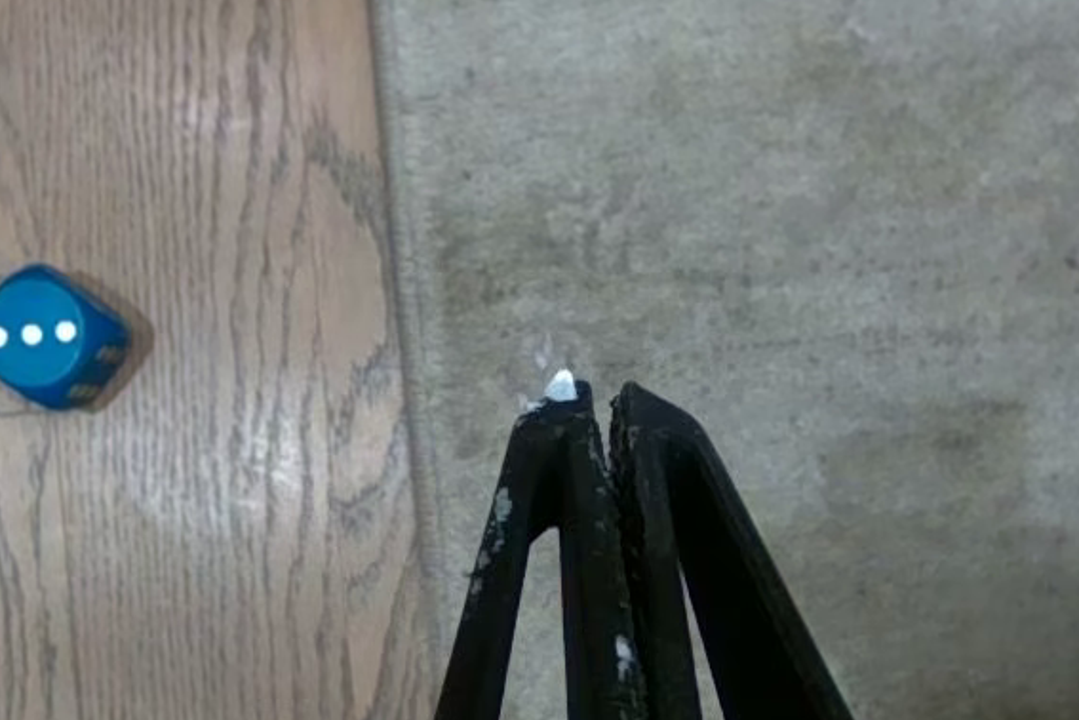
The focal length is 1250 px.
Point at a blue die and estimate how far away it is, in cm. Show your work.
Location: (52, 343)
Edge pixels: (13, 387), (84, 292)
Span in pixels = √((84 - 13)² + (387 - 292)²) = 119 px
Physical span ≈ 5.0 cm
Depth = focal length × physical span / span in pixels = 1250 × 5.0 / 119 = 52.5 cm
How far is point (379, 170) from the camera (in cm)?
56.7
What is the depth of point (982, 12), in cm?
55.8
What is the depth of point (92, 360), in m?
0.527
